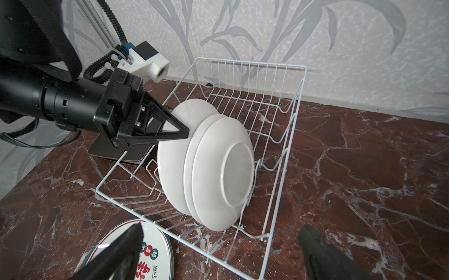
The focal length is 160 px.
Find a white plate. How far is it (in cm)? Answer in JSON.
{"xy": [194, 110], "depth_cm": 27.6}
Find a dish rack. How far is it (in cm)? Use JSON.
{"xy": [253, 91], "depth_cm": 56.7}
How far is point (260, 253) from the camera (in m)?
0.310
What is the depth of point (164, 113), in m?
0.225
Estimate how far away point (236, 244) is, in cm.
32.6
